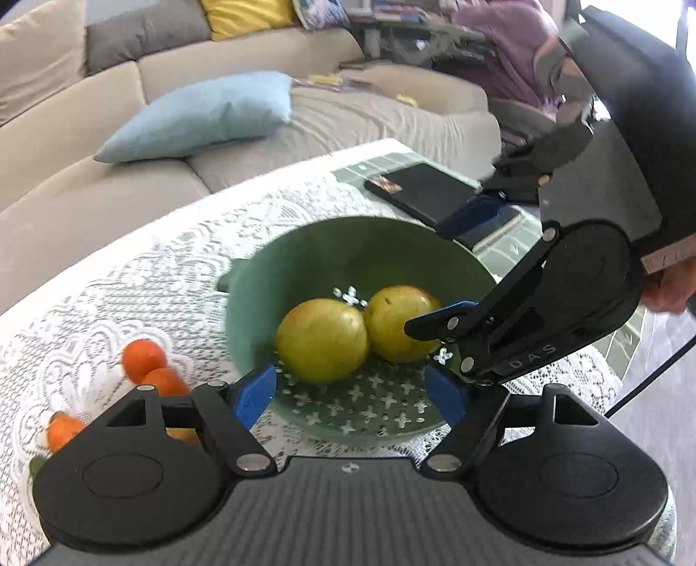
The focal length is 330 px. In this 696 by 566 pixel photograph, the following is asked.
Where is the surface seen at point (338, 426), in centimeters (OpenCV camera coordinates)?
(-0.8, 10.3, 23.2)

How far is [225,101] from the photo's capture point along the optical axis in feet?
1.794

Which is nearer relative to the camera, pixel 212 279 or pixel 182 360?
pixel 182 360

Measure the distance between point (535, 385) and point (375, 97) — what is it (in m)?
0.946

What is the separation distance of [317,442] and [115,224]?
0.484 metres

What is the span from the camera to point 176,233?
0.401m

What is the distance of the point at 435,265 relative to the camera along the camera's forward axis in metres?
0.275

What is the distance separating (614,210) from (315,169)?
0.500m

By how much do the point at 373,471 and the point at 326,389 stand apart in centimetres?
20.3

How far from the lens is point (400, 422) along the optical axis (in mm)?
232

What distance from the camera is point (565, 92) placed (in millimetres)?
913

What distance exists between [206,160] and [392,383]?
0.587 meters

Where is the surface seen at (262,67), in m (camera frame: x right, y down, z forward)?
(-0.333, -0.856, 0.999)

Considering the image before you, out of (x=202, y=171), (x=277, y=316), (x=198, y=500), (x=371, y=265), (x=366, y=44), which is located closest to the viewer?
(x=198, y=500)

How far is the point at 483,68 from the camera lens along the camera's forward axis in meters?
1.135

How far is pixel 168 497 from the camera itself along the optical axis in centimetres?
4.3

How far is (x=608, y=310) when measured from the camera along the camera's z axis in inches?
3.40

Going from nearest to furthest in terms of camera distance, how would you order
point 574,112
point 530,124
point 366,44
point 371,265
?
point 371,265 < point 574,112 < point 530,124 < point 366,44

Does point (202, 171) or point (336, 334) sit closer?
point (336, 334)

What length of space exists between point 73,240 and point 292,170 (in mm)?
416

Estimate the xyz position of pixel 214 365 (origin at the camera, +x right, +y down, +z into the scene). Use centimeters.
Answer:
(-11.9, 6.6, 26.4)

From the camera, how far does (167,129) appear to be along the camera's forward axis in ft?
1.745

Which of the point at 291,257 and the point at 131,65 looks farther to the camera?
the point at 131,65
